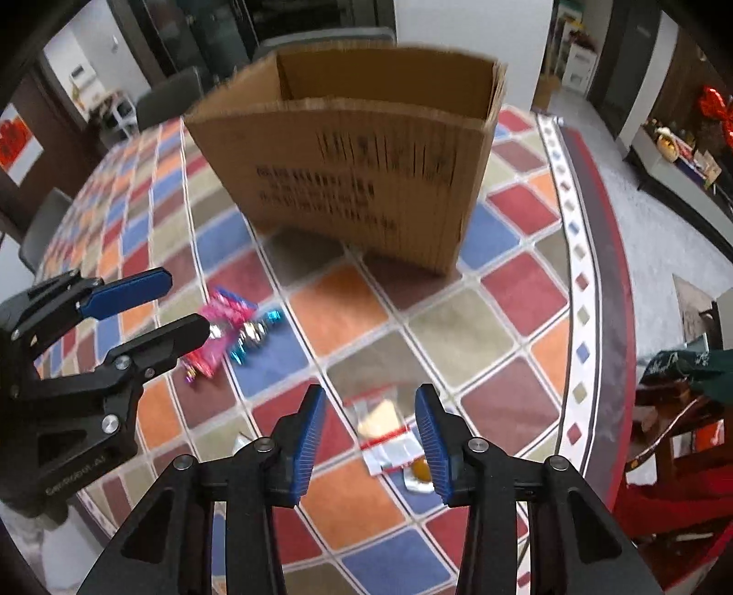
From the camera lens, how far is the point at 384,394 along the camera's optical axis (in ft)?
0.693

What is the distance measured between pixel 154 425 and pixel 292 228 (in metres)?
0.259

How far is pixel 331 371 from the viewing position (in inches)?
8.74

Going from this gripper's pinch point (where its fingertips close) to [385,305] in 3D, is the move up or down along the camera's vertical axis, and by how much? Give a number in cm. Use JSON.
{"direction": "up", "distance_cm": 4.5}

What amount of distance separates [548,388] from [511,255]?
0.417 ft

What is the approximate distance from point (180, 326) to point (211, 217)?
26.2 cm

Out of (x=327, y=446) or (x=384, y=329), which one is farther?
(x=384, y=329)

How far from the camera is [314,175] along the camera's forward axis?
0.176 m

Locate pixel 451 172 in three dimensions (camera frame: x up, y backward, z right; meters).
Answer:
(0.075, -0.131, 0.042)

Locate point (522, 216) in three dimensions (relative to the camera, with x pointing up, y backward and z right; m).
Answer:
(0.105, -0.257, 0.161)

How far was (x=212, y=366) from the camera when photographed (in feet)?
0.710

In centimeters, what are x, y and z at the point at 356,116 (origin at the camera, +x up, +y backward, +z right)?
(10.1, -11.8, -0.7)

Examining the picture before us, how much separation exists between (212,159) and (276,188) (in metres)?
0.070

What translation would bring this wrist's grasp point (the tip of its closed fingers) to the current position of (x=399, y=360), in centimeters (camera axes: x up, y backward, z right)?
(0.1, -9.1, 2.1)

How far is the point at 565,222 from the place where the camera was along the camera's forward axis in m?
0.251

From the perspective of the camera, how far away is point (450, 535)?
165 millimetres

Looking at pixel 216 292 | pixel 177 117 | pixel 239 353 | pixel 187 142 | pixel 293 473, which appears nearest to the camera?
pixel 293 473

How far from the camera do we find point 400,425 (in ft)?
0.621

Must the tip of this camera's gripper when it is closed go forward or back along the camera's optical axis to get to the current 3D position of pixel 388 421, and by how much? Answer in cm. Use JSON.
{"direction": "forward", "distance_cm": 6.4}

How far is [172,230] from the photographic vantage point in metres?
0.308

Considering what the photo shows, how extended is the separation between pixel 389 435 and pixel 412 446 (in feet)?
0.061

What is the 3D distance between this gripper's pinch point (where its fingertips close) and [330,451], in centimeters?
10.4

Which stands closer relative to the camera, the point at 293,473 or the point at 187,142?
the point at 293,473

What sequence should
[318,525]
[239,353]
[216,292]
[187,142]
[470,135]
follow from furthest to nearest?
[187,142], [216,292], [239,353], [318,525], [470,135]

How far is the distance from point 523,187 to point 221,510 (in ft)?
1.521

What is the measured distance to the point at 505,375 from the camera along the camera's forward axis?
206 mm
